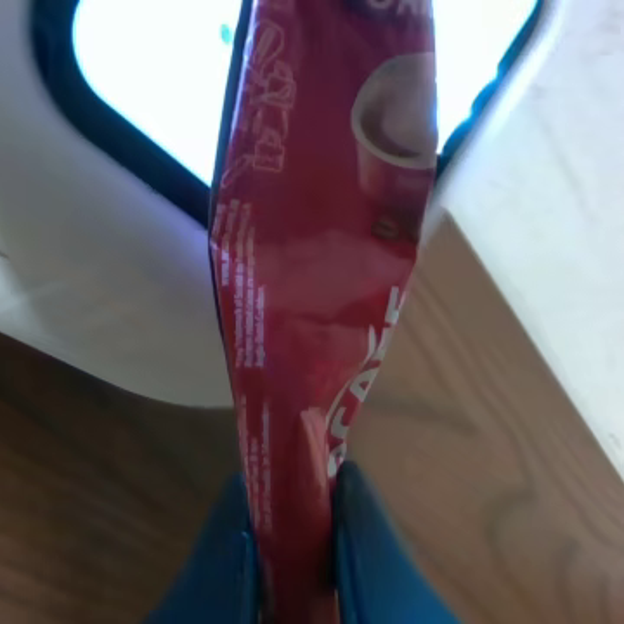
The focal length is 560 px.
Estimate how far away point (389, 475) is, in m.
0.226
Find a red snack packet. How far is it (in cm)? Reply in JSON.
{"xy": [325, 184], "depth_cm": 6.7}
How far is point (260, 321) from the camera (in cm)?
6.8
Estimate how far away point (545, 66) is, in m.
0.166
